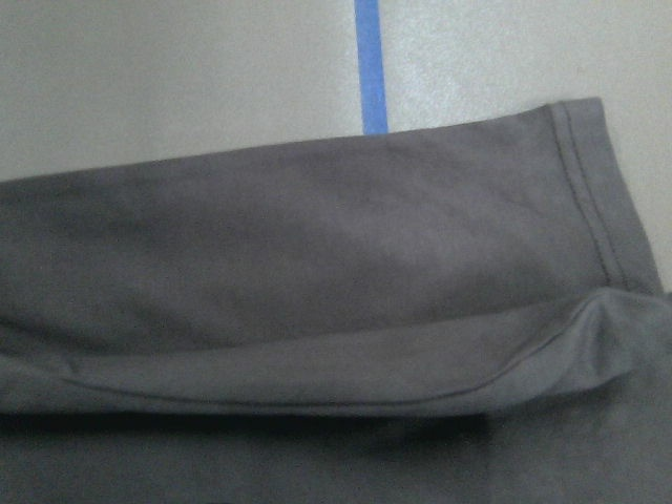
The spot at pixel (x=651, y=133) and the spot at pixel (x=128, y=254) differ in depth, and the closer of them is the spot at pixel (x=128, y=254).
The distance separating the spot at pixel (x=209, y=125) and the spot at pixel (x=573, y=79) is roughly 152 millimetres.
The spot at pixel (x=490, y=359) lies at roughly 166 millimetres from the camera.
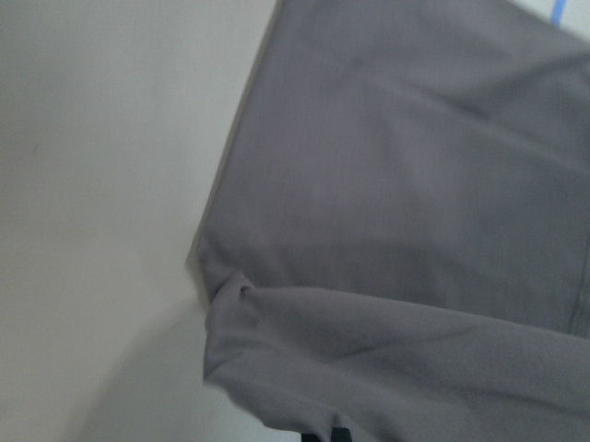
The spot at pixel (x=169, y=101) and the spot at pixel (x=550, y=208) differ in depth, and the closer of them is the spot at pixel (x=169, y=101).
The distance separating the spot at pixel (x=141, y=400) and the spot at pixel (x=121, y=350) is roughly 33 millimetres.
The spot at pixel (x=121, y=350) lies at roughly 259 millimetres from the camera.
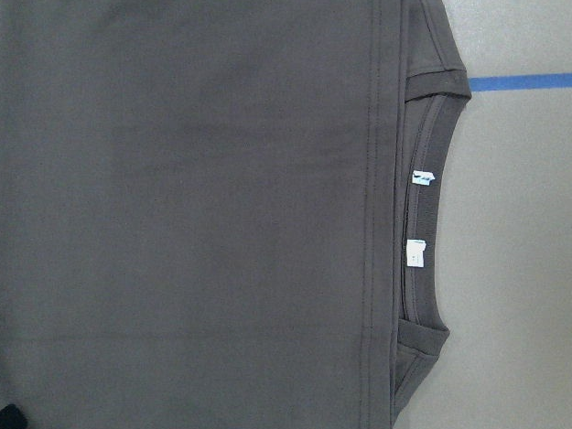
The distance separating the spot at pixel (x=280, y=39) and the spot at pixel (x=479, y=10) is roughly 144 millimetres.
The spot at pixel (x=43, y=269) lies at roughly 337 millimetres from the camera.
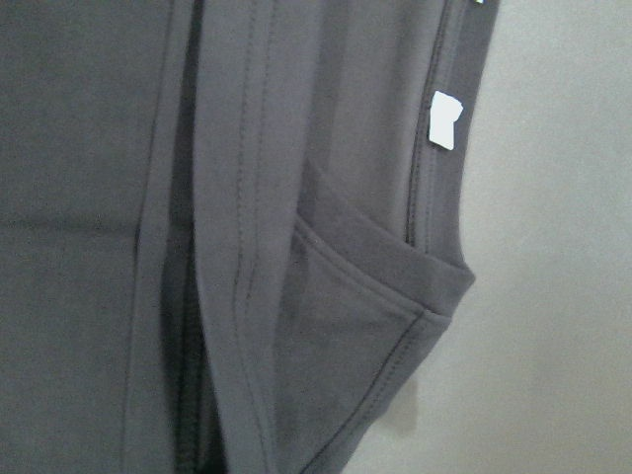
The distance separating the spot at pixel (x=508, y=204) and the spot at pixel (x=61, y=116) is roughly 160 millimetres.
The spot at pixel (x=508, y=204) lies at roughly 184 millimetres from the camera.
